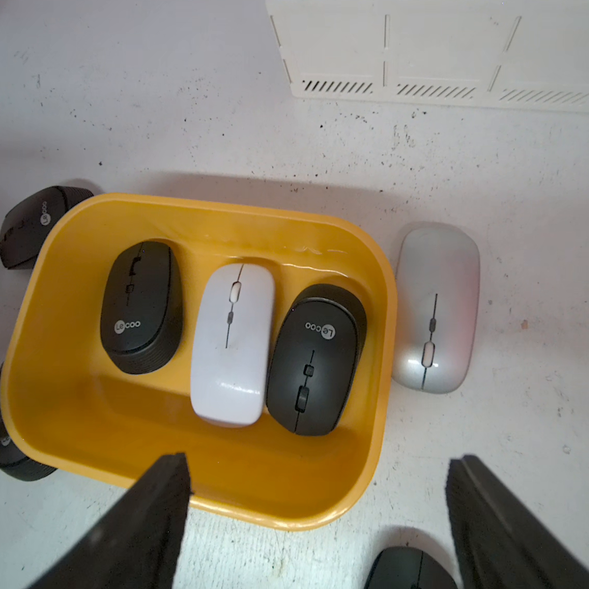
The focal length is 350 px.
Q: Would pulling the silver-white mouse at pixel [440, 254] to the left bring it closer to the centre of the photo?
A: yes
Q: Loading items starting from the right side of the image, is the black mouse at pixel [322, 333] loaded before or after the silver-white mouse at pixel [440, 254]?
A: after
